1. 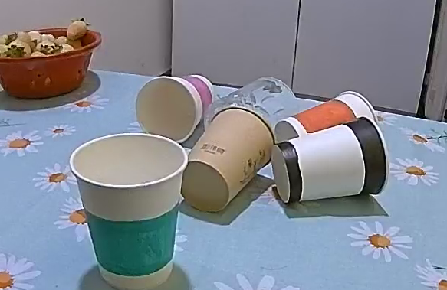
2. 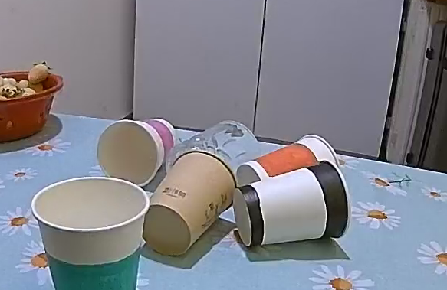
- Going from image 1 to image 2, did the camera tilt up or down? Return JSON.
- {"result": "up"}
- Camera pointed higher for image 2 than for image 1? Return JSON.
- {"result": "yes"}
